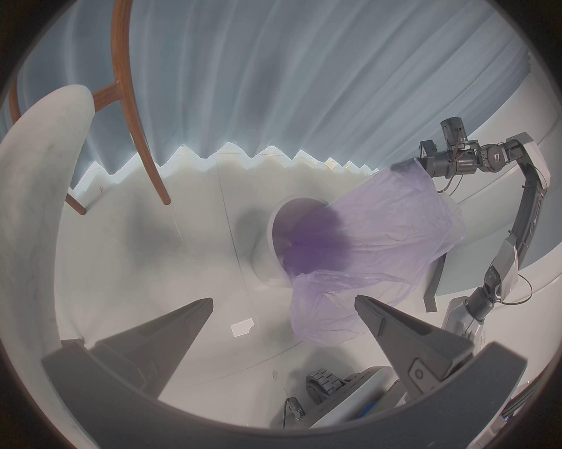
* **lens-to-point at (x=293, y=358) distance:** 38.9cm
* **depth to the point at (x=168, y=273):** 35.9cm
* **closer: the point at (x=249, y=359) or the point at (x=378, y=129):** the point at (x=249, y=359)
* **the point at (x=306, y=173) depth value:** 77.3cm
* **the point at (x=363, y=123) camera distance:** 62.7cm
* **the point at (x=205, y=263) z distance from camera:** 41.6cm
